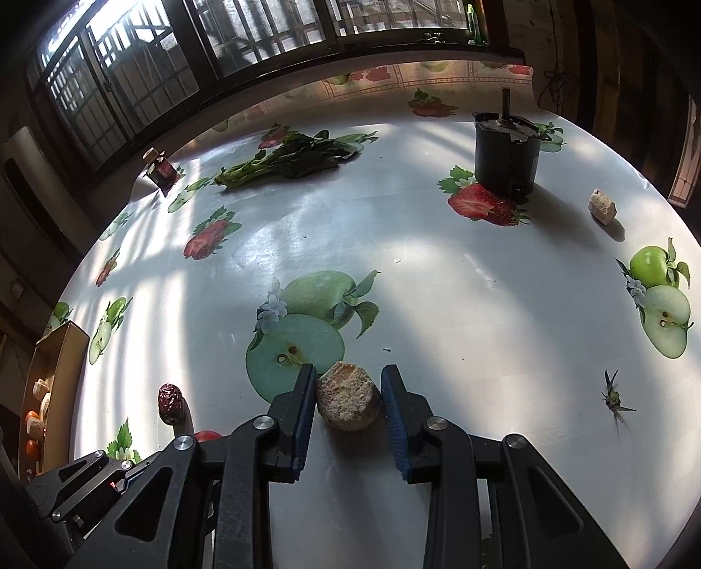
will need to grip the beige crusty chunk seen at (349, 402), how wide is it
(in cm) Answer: That'd be about 3.0 cm.
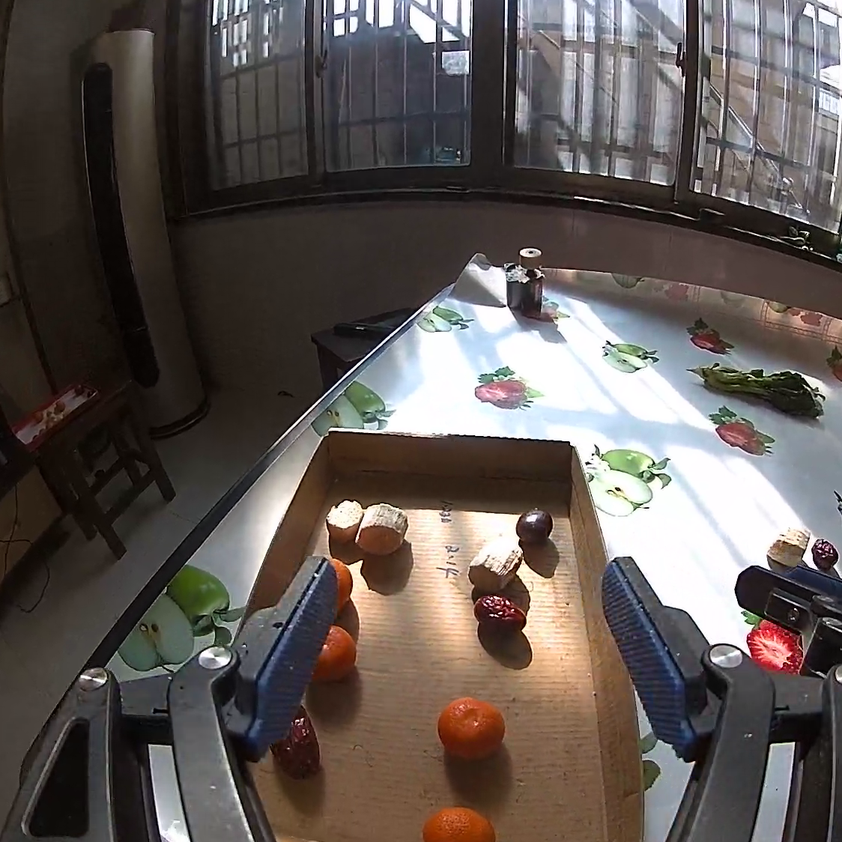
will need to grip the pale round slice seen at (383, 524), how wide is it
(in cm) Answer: That'd be about 3.1 cm.
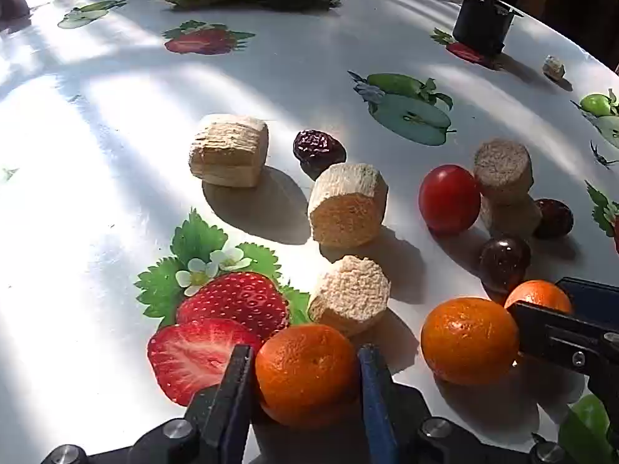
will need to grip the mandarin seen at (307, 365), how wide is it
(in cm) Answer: That'd be about 3.0 cm.
